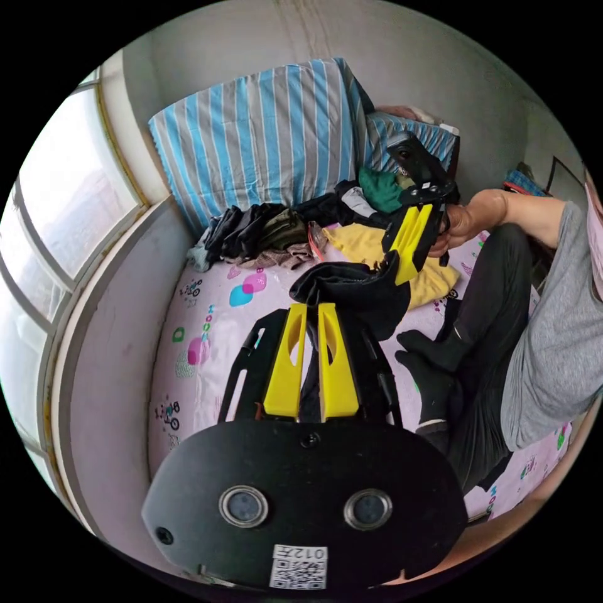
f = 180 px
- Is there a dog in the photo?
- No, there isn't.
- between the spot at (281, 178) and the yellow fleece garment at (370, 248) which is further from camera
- The spot at (281, 178)
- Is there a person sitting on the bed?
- Yes, there is.
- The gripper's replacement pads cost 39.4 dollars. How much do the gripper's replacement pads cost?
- 39.4 dollars
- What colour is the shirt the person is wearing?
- The person's shirt is grey.
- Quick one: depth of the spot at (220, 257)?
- 123.1 cm
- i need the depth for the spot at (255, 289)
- 105.1 cm
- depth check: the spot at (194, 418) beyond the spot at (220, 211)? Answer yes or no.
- No
